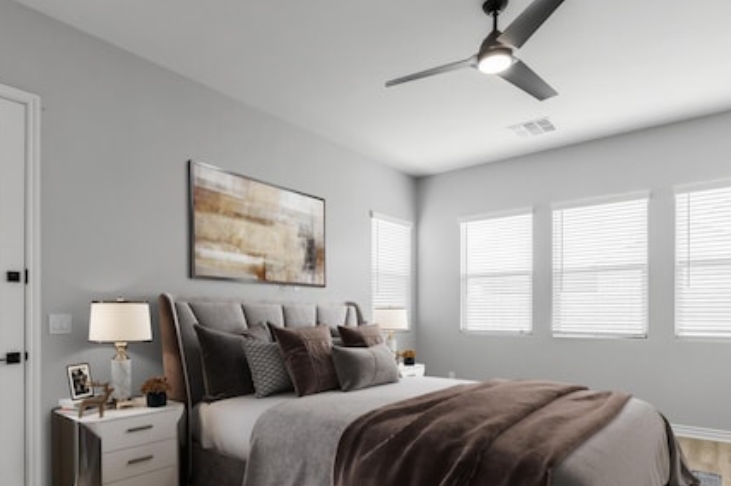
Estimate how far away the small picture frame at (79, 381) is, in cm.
300.4
